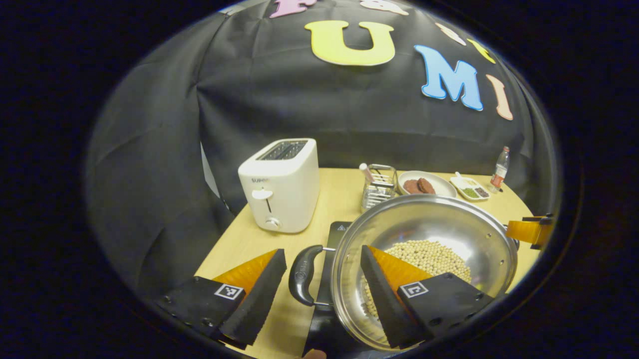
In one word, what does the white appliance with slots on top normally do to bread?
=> Toast
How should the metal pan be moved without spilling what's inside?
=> Grip it firmly by its handle and keep it level while moving it slowly.
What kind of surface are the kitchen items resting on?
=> A light wooden-looking table
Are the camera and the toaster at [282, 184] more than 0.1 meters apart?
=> yes
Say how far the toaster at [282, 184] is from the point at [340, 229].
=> Somewhere around 0.144 meters.
